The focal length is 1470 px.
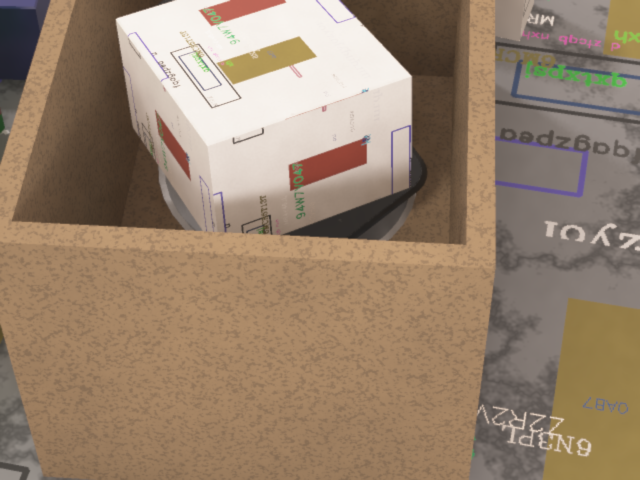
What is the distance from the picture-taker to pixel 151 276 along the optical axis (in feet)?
1.891

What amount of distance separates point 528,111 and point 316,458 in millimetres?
286

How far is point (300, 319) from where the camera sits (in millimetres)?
590

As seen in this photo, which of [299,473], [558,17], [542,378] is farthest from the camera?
[558,17]

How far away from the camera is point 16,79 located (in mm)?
877

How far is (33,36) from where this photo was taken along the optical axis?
0.851 m

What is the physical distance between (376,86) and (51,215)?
0.507ft

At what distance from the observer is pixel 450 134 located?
2.758 ft

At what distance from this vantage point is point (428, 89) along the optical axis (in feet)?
2.839

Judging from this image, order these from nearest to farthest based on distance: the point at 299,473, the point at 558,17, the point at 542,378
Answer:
the point at 299,473, the point at 542,378, the point at 558,17

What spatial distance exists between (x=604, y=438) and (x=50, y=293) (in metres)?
0.282

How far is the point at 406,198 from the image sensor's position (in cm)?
69.8

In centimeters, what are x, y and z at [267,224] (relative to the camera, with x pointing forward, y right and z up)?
(61.9, -2.2, 0.7)

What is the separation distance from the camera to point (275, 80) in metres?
0.605

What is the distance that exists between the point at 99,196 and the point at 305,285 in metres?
0.199

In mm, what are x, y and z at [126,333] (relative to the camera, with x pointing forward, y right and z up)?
(606, -80, -39)

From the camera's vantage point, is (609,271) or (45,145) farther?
(609,271)

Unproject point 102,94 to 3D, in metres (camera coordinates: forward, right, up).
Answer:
(0.731, -0.108, 0.073)

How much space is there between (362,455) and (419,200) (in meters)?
0.191

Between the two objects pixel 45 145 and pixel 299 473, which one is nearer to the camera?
pixel 45 145

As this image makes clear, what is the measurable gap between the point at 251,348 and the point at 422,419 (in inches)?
3.35

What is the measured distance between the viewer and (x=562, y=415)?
716 mm

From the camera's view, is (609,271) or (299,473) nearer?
(299,473)
